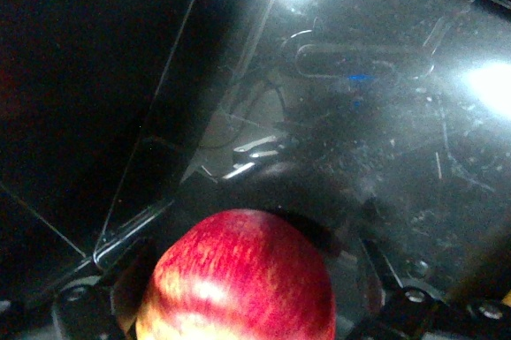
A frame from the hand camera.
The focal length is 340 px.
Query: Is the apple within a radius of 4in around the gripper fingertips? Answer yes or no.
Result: yes
